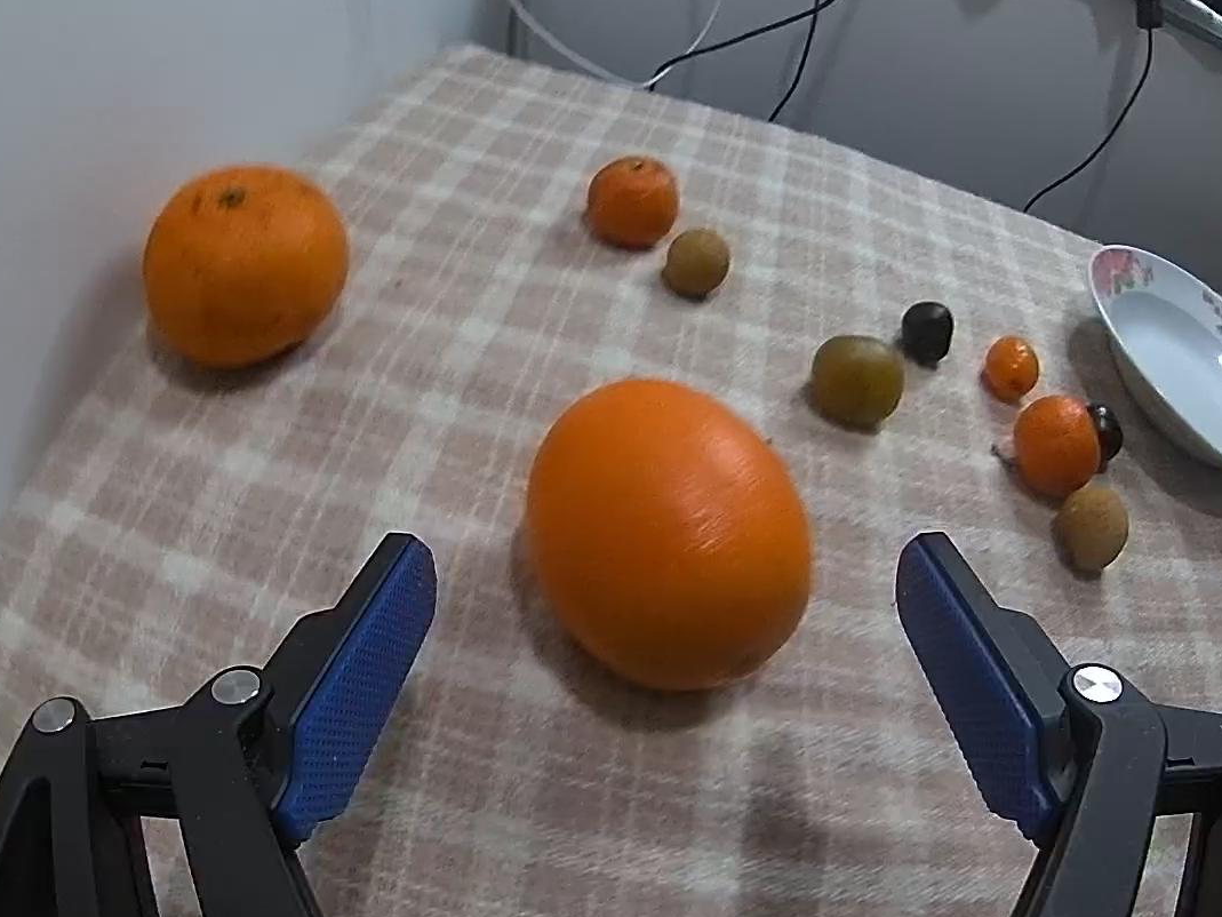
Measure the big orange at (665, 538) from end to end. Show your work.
Physical span ≈ 7.2 cm
Opposite edges: (554, 421), (774, 653)
Apparent span = √((774 − 554)² + (653 − 421)²) = 320 px
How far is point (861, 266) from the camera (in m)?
0.324
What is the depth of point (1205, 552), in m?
0.232
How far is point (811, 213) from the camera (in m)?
0.345
